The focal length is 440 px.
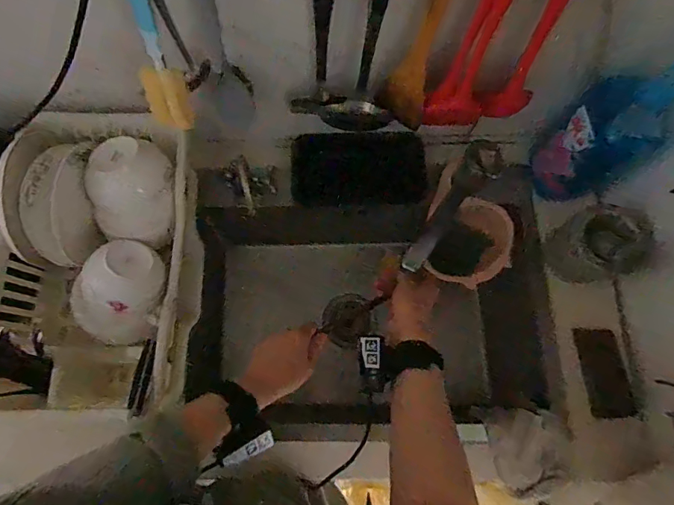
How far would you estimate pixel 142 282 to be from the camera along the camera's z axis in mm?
595

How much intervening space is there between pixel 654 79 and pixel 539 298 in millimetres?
347

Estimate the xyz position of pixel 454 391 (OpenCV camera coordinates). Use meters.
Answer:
(0.189, 0.230, 0.757)

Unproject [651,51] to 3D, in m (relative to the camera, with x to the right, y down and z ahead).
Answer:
(0.404, -0.262, 0.610)

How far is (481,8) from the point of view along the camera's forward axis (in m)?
0.469

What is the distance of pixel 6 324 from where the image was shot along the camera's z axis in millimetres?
594

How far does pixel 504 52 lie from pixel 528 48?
0.027 metres

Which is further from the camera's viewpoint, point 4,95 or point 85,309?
point 4,95

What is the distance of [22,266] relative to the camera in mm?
595

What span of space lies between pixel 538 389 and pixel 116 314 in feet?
2.113

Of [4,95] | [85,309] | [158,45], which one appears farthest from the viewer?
[4,95]

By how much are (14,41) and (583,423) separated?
98.8 cm

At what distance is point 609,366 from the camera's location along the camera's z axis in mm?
692

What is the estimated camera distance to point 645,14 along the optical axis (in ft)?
1.970

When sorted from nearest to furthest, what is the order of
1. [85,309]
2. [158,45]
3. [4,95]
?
1. [158,45]
2. [85,309]
3. [4,95]

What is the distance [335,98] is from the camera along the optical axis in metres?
0.602

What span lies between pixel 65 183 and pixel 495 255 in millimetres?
667

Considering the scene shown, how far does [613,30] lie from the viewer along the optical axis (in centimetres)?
63.1

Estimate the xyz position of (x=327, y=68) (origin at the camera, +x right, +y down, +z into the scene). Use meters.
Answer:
(-0.014, -0.233, 0.558)

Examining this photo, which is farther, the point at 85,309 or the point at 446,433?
the point at 85,309

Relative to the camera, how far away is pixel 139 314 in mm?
591

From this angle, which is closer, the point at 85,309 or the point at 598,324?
the point at 85,309

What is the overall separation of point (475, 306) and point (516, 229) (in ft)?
0.484
